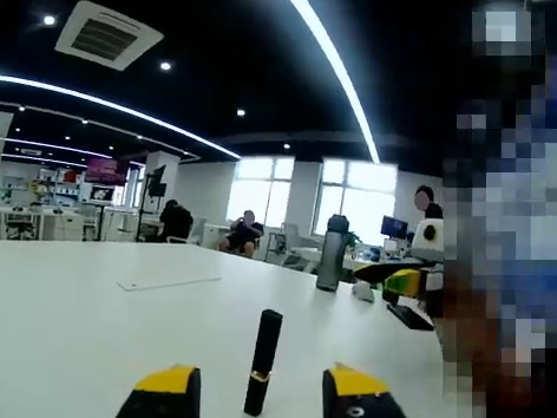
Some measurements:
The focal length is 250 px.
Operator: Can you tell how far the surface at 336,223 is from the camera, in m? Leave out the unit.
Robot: 0.742
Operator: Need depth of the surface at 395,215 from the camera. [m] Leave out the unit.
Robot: 4.316
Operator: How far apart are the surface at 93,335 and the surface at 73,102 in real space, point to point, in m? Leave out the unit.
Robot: 5.115
